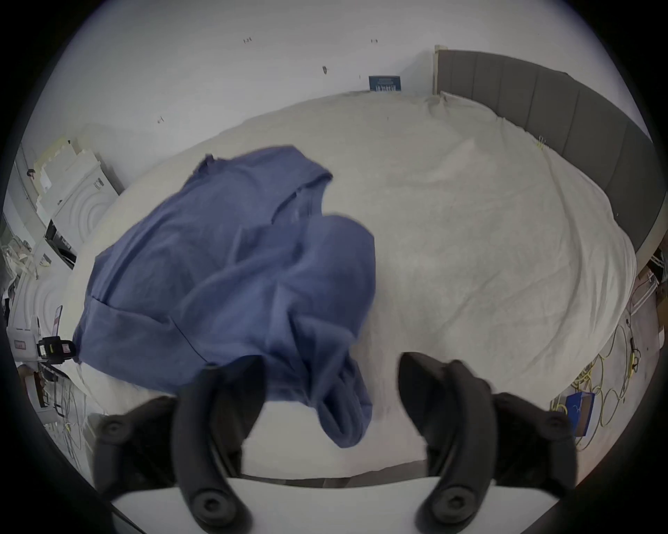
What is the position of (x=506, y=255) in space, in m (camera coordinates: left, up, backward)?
(-0.194, 0.014, -0.167)

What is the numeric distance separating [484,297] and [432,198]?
0.142 metres

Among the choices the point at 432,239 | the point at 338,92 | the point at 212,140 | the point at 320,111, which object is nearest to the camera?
the point at 432,239

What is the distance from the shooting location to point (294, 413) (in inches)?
5.10

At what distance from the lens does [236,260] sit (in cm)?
20.7

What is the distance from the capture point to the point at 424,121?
381mm

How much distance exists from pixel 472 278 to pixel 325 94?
1.120m

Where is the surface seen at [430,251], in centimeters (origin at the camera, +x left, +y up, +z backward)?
(-9.8, 1.6, -18.6)

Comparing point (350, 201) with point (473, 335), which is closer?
point (473, 335)

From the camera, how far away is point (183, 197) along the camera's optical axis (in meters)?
0.372

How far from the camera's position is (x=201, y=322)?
198mm

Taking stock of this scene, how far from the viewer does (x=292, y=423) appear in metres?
0.125

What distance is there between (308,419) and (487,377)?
151 mm

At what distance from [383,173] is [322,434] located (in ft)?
1.042

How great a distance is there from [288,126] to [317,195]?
0.398m

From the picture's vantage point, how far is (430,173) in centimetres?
25.6

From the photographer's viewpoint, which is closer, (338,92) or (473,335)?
(473,335)

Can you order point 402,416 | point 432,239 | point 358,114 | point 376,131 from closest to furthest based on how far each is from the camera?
point 402,416
point 432,239
point 376,131
point 358,114

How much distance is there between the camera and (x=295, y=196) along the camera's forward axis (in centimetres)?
26.4

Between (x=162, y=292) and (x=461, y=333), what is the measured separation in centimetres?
36.1

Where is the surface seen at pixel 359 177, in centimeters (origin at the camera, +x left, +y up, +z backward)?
(-3.7, 13.1, -26.7)

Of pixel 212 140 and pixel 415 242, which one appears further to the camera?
pixel 212 140

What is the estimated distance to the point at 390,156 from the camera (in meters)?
0.291
